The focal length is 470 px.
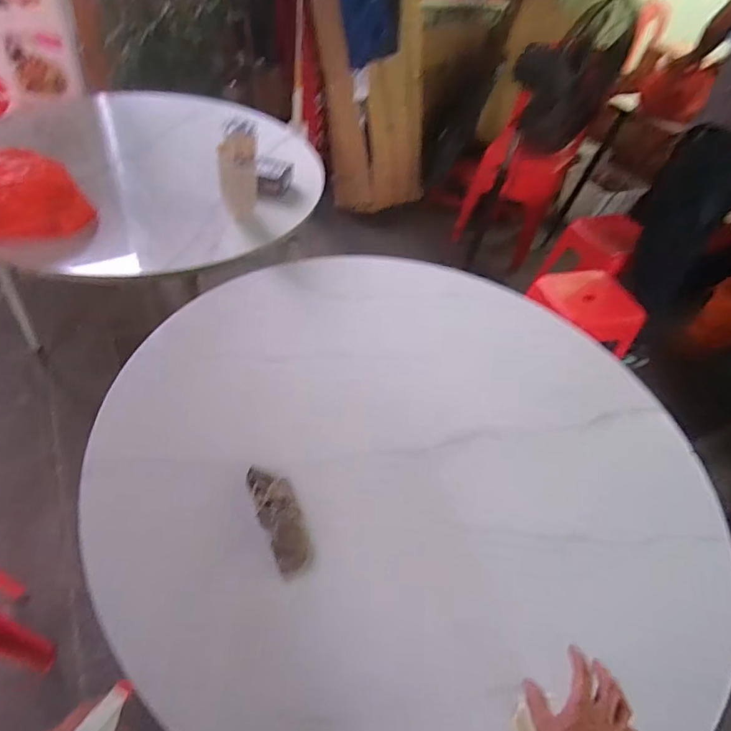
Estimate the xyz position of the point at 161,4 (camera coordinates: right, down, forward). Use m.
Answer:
(-0.953, -1.663, 2.183)

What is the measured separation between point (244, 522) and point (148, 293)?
1.665 meters

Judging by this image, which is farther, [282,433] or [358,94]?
[358,94]

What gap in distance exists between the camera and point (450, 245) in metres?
2.692

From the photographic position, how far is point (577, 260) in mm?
2078

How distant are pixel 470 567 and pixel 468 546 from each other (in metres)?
0.036

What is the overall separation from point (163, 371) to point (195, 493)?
0.879 feet

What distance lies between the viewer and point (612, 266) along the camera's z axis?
1994 millimetres

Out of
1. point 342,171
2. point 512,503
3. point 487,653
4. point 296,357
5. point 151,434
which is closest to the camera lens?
point 487,653

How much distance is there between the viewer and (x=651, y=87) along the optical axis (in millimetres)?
2160

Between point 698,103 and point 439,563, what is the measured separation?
6.686 ft

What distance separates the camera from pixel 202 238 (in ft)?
6.674

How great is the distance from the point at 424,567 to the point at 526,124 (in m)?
1.729

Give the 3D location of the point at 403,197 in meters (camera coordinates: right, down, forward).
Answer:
(0.185, -0.894, 2.637)

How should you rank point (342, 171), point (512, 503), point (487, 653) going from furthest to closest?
point (342, 171)
point (512, 503)
point (487, 653)

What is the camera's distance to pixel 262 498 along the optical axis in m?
0.758

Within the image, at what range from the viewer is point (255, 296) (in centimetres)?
104.9

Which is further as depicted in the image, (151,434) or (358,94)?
(358,94)

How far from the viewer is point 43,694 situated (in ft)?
3.406

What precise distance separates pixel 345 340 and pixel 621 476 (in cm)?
58.7

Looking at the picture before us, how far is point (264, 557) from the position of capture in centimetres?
70.3

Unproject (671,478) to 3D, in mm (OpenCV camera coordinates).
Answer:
(543, 207, 910)

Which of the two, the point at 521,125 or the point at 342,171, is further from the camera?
the point at 342,171
